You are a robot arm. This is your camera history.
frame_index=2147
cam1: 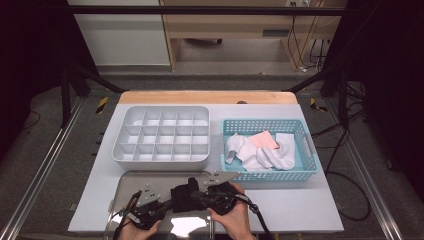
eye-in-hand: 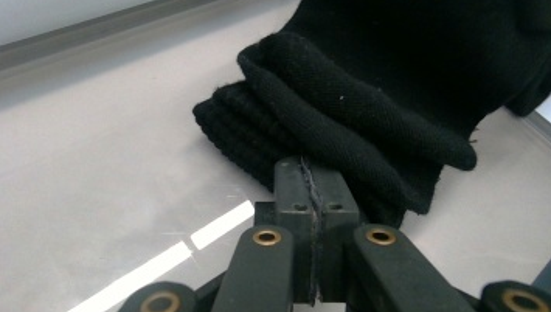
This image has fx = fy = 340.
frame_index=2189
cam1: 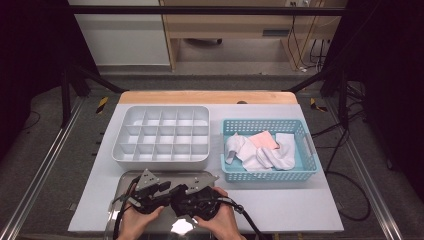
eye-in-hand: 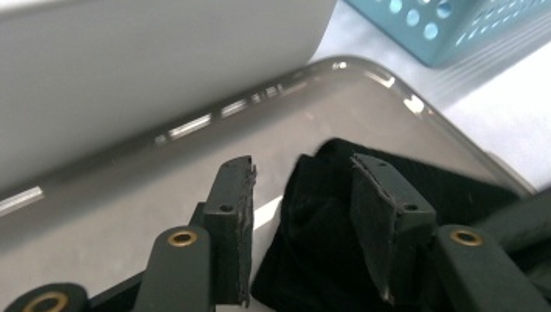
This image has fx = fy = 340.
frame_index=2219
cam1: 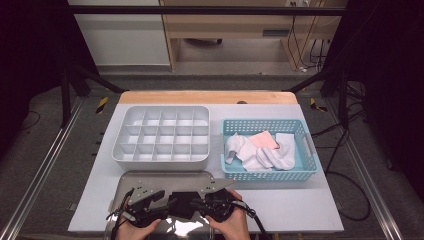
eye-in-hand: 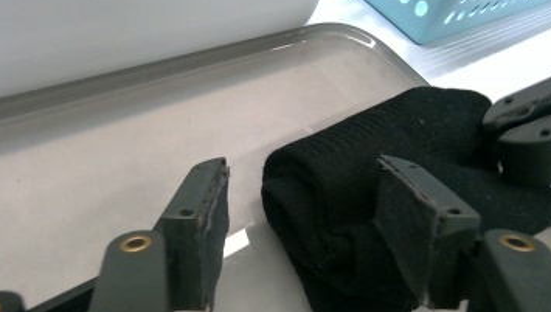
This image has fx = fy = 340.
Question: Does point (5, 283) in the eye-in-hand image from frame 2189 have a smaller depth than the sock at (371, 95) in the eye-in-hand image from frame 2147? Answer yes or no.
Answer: no

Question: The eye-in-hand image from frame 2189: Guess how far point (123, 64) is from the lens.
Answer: approximately 11.6 centimetres

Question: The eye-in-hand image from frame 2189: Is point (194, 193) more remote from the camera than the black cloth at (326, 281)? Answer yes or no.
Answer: yes

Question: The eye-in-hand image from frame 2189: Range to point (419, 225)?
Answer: approximately 6.9 centimetres

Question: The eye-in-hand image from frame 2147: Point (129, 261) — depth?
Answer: approximately 10.2 centimetres

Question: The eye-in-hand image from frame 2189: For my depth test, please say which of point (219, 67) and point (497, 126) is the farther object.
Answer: point (497, 126)

